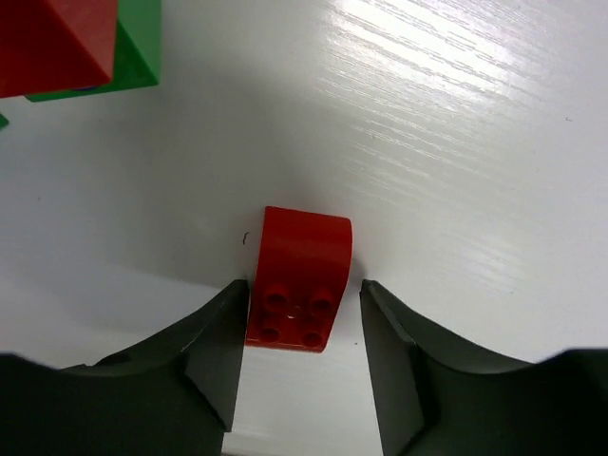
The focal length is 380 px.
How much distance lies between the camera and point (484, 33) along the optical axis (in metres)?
0.108

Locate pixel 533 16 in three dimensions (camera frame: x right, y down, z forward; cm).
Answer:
(6.4, -6.2, 10.6)

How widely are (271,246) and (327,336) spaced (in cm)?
4.4

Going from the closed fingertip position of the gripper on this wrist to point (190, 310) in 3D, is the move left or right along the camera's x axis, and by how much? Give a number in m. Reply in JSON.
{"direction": "left", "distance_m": 0.047}

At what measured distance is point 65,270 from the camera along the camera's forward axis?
0.142 metres

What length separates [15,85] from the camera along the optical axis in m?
0.063

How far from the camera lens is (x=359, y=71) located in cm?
11.1

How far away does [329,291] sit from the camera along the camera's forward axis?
0.129 m

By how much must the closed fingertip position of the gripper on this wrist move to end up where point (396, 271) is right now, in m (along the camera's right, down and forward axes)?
(0.037, -0.006, 0.003)

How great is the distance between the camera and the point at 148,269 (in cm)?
14.4

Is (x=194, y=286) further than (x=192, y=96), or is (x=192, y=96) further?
(x=194, y=286)

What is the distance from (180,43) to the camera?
0.104 metres

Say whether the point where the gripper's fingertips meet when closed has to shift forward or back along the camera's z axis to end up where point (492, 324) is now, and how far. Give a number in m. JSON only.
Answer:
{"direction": "forward", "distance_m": 0.022}

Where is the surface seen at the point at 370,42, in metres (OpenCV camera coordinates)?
(0.017, -0.055, 0.107)

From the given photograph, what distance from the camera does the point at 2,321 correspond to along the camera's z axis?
0.501ft

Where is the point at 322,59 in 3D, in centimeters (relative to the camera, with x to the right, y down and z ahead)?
(0.3, -5.1, 10.9)

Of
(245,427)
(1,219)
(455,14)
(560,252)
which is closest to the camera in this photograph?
(455,14)

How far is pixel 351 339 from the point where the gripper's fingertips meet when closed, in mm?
41

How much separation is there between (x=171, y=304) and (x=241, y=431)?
0.094 metres

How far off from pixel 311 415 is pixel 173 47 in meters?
0.181

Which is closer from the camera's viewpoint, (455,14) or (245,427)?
(455,14)

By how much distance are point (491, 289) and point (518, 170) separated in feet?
0.178

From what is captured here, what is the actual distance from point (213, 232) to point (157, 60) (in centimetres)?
6.4

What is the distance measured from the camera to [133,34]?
0.077 meters

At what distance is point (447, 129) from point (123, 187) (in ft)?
0.362

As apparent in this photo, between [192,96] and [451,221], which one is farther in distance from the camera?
[451,221]

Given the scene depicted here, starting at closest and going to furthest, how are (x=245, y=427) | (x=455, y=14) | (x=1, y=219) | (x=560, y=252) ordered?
1. (x=455, y=14)
2. (x=1, y=219)
3. (x=560, y=252)
4. (x=245, y=427)
